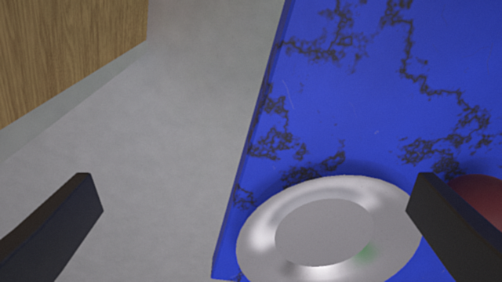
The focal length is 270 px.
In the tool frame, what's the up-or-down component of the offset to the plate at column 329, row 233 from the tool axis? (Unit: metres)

down: 0.142

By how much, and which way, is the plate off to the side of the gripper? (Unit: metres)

right: 0.073

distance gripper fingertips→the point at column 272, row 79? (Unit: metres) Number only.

0.112

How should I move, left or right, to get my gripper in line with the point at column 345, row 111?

right

